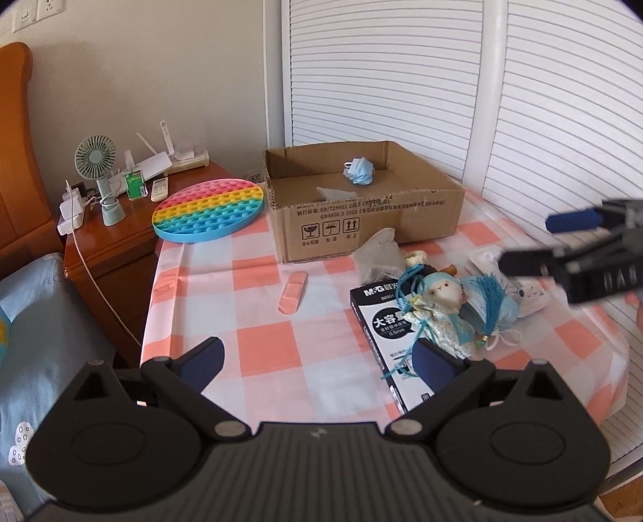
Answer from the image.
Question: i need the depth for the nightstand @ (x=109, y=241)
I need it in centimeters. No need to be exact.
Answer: Around 52 centimeters

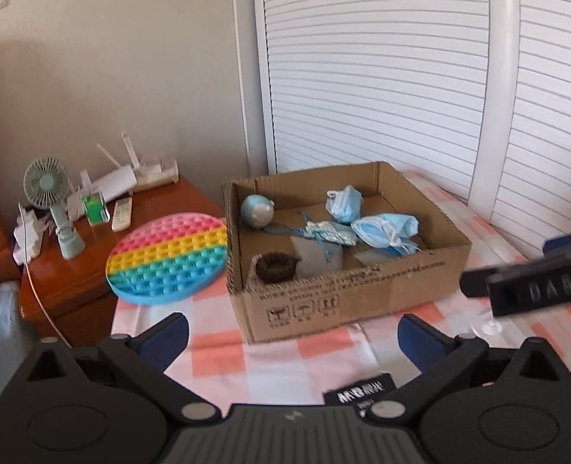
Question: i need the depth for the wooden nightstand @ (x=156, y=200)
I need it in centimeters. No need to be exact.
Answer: Around 73 centimeters

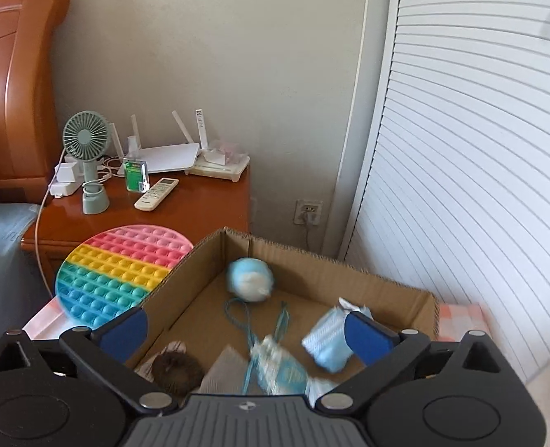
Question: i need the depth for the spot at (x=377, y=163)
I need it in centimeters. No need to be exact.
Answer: Around 79 centimeters

